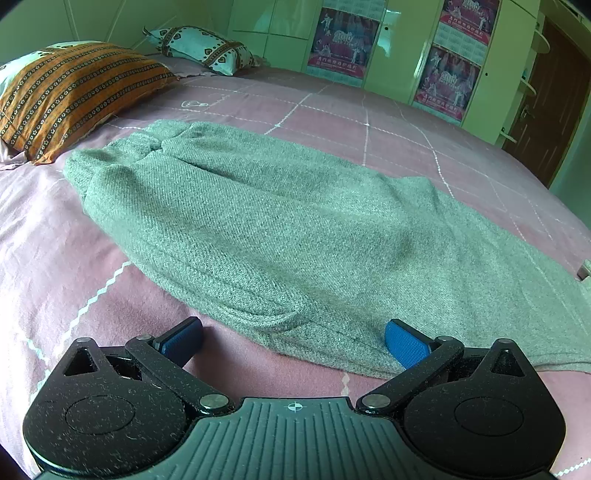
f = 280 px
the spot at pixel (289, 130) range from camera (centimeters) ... 39.0
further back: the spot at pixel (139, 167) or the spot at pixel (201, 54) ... spot at pixel (201, 54)
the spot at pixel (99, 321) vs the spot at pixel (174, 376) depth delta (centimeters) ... 6.0
